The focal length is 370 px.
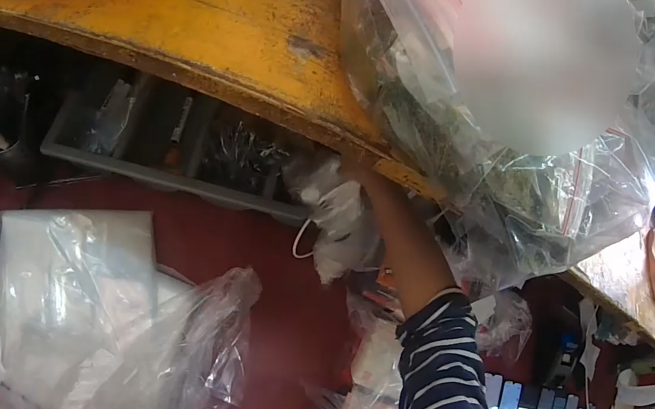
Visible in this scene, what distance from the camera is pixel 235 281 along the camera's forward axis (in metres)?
0.482

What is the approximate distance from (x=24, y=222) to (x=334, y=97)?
486 mm

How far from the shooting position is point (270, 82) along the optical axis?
7.40 inches

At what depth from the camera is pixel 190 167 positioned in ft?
1.684

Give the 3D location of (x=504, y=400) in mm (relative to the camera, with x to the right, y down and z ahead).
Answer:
(419, 412, 655)

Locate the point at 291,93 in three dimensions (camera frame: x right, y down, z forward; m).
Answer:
(-0.018, -0.060, 0.190)

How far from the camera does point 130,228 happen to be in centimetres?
48.2

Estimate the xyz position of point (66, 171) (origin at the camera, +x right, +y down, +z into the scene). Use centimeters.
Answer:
(-42.6, -5.9, 49.1)

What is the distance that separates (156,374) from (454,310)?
36.5 cm

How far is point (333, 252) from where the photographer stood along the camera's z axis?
0.564 m

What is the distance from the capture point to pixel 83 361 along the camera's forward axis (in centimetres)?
34.9

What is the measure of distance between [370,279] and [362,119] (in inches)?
16.02

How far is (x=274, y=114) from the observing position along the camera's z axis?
193mm

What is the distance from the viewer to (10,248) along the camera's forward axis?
1.225 feet

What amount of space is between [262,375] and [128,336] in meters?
0.223

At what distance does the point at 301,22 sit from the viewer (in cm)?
21.5
